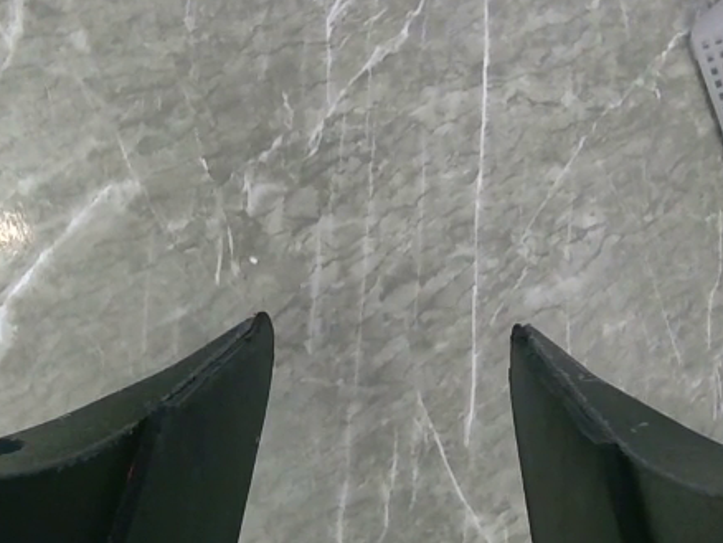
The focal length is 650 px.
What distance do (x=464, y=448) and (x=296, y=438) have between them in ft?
0.36

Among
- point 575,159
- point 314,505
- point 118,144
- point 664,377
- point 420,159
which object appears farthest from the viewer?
point 664,377

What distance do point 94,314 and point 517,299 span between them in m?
0.25

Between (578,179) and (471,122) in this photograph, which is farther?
(578,179)

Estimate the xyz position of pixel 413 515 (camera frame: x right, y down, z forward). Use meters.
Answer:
(0.032, 0.146, 0.386)

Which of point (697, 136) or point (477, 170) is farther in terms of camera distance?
point (697, 136)

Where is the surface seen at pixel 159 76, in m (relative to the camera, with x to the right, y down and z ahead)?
(-0.102, -0.099, 0.335)

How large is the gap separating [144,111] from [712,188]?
41.6 centimetres

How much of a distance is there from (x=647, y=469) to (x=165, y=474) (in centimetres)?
6.3

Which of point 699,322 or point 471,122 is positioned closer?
point 471,122

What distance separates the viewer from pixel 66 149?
0.32m

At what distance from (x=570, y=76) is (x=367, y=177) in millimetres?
173

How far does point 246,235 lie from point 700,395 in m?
0.36

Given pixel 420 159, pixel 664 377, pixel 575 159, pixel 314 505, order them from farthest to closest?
pixel 664 377
pixel 575 159
pixel 420 159
pixel 314 505

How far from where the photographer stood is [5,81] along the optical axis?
310 millimetres

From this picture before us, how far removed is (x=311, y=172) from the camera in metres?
0.36

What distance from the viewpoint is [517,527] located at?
413 millimetres

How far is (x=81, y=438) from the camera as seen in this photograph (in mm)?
83

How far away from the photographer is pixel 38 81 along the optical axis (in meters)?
0.32

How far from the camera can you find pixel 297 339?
0.36 m

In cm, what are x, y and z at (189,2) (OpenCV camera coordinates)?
(-8.9, -14.1, 34.1)

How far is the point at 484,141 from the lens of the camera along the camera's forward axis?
16.07 inches

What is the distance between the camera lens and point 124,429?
0.09m
